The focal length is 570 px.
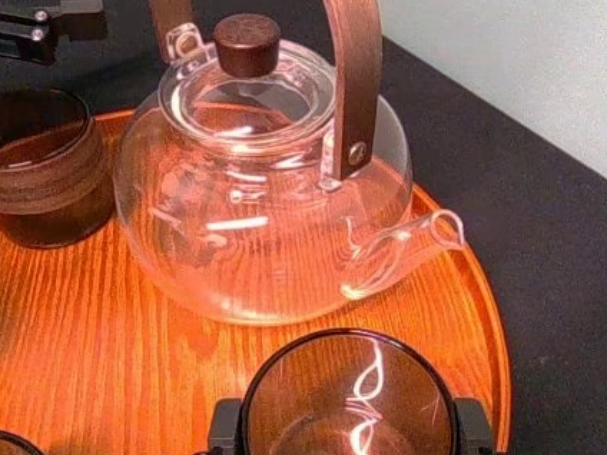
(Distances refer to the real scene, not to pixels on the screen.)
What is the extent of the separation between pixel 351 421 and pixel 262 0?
0.43 metres

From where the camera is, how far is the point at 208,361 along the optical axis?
0.852 ft

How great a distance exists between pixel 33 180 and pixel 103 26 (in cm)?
8.2

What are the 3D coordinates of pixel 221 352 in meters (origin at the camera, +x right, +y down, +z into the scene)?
(-0.038, 0.059, 0.263)

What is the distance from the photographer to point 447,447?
168 millimetres

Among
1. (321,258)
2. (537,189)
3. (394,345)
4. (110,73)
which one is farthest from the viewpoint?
(110,73)

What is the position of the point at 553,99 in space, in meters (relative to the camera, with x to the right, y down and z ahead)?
(0.163, -0.084, 0.362)

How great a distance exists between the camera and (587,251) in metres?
0.30

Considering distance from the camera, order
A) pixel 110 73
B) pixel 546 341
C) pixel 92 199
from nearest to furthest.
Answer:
pixel 546 341, pixel 92 199, pixel 110 73

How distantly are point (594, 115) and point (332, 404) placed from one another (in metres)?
0.26

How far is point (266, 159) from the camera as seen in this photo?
0.23m

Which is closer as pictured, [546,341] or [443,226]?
[443,226]

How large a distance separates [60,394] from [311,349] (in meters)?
0.13

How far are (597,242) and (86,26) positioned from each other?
0.29 m

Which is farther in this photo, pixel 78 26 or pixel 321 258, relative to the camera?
pixel 78 26

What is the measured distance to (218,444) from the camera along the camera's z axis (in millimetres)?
160

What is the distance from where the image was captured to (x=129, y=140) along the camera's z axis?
267mm

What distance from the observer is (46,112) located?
0.32 metres

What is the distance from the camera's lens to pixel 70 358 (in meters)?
0.26

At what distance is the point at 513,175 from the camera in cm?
35.1

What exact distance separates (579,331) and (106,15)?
0.46 meters

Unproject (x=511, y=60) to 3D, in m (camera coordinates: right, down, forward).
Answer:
(0.141, -0.113, 0.378)

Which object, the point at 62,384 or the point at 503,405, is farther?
the point at 62,384
